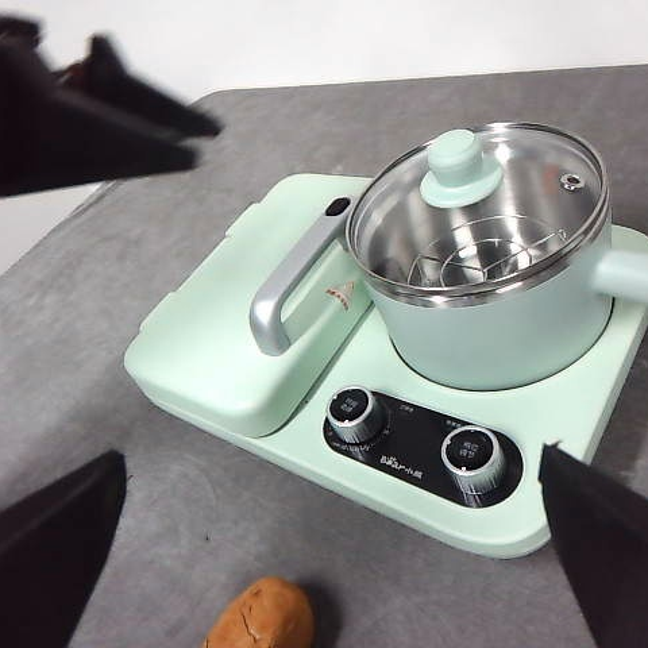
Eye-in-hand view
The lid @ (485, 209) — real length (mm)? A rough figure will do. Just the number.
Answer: 152
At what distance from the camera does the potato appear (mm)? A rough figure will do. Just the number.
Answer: 350
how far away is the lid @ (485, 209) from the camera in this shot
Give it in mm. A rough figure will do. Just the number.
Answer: 356
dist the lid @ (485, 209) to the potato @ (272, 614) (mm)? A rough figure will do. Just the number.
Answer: 265
